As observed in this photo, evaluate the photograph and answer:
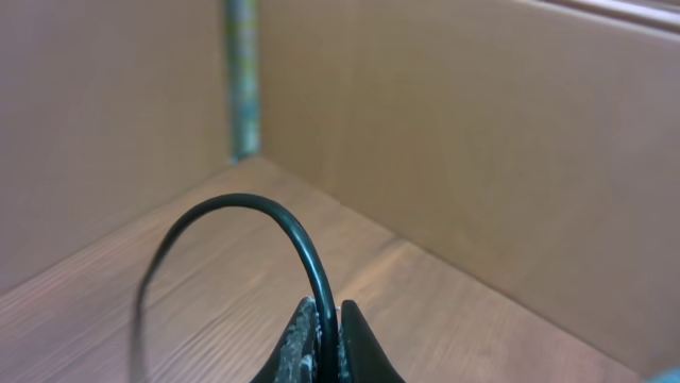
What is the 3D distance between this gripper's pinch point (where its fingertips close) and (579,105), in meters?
0.440

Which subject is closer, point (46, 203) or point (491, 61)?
point (491, 61)

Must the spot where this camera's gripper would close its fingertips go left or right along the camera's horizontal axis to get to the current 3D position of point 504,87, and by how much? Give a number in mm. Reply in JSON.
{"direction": "right", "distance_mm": 215}

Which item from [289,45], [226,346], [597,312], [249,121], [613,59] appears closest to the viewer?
[613,59]

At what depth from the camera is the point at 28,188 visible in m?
0.461

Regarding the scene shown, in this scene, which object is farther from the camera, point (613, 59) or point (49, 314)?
point (49, 314)

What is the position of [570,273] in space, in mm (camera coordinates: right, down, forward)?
(344, 124, 504)

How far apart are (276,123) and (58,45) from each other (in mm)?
382

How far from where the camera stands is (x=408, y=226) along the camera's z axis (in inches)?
25.43

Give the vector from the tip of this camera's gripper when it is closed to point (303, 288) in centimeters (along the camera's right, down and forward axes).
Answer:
(-5.4, 12.4, 45.9)

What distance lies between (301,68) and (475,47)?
1.009 ft

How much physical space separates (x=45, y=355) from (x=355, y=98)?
1.865 ft

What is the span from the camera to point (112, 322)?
48.1cm

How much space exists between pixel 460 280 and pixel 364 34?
17.18 inches

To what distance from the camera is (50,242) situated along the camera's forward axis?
0.517 metres

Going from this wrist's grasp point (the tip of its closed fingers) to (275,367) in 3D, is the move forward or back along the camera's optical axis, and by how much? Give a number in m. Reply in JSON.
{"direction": "back", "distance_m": 0.035}

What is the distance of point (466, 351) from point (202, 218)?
0.500 m

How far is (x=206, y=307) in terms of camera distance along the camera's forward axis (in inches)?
20.23

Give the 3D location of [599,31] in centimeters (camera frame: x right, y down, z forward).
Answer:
(27.8, -16.8, 36.0)

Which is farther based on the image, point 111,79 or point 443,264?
point 443,264

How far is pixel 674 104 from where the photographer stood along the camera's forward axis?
13.90 inches

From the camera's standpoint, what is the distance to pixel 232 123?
0.723 metres

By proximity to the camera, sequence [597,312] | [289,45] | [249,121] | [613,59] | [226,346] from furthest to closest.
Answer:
[249,121], [289,45], [597,312], [226,346], [613,59]

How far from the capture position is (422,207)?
1.994 ft

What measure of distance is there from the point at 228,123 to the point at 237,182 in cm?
12.3

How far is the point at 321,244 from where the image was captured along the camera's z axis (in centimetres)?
63.0

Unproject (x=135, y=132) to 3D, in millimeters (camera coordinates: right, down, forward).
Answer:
(-326, -93, 554)
